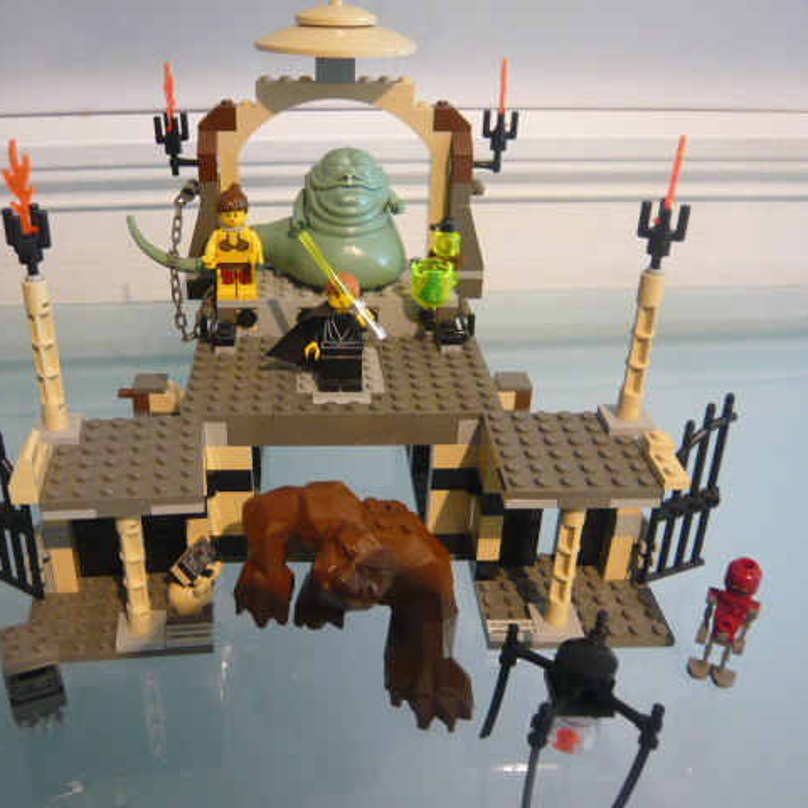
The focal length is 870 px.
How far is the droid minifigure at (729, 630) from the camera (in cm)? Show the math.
Opposite edges: (748, 557), (705, 679)
Physical span ~ 4.1 cm
Apparent span = sqrt((748 - 705)**2 + (679 - 557)**2) = 129 px
Depth = focal length * physical span / apparent span = 870 * 4.1 / 129 = 27.7 cm
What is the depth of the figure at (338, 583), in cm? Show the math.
Opposite edges: (245, 536), (470, 679)
Physical span ~ 8.7 cm
Apparent span = sqrt((470 - 245)**2 + (679 - 536)**2) = 267 px
Depth = focal length * physical span / apparent span = 870 * 8.7 / 267 = 28.3 cm
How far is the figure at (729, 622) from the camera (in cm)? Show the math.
Opposite edges: (748, 557), (705, 679)
Physical span ~ 4.1 cm
Apparent span = sqrt((748 - 705)**2 + (679 - 557)**2) = 129 px
Depth = focal length * physical span / apparent span = 870 * 4.1 / 129 = 27.7 cm
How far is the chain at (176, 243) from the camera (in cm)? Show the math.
Opposite edges: (187, 180), (184, 342)
Physical span ~ 6.6 cm
Apparent span = sqrt((187 - 184)**2 + (342 - 180)**2) = 162 px
Depth = focal length * physical span / apparent span = 870 * 6.6 / 162 = 35.4 cm
